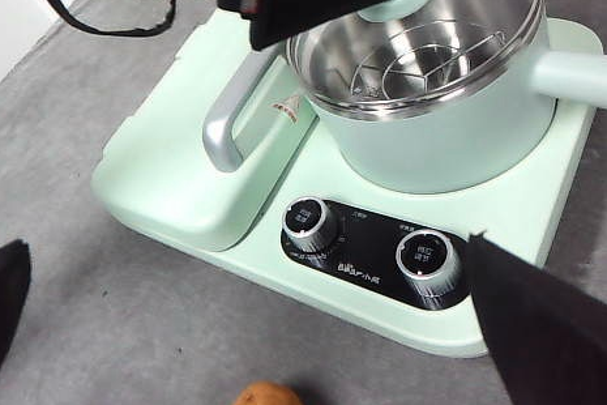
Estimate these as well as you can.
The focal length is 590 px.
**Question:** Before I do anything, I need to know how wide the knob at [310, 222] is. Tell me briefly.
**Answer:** My estimate is 3.7 cm.

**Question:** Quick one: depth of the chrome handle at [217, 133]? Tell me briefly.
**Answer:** Roughly 42.0 cm.

